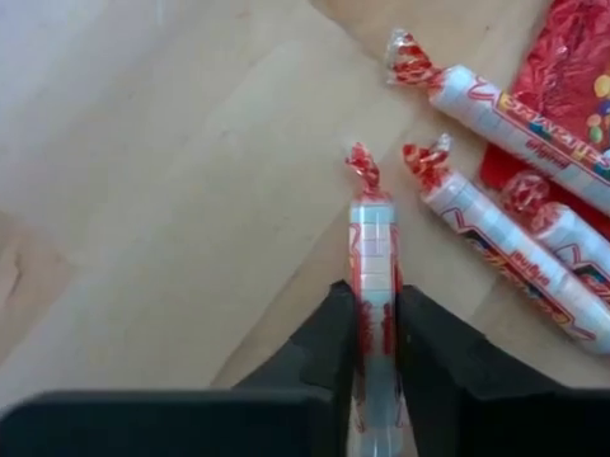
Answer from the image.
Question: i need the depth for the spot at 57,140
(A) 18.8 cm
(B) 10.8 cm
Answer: B

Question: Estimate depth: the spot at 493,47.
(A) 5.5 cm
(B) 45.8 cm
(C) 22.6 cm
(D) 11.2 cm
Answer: D

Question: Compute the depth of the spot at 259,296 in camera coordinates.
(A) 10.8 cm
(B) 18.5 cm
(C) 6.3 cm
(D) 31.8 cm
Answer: A

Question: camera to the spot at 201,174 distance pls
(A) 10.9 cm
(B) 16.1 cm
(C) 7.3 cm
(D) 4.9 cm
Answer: A

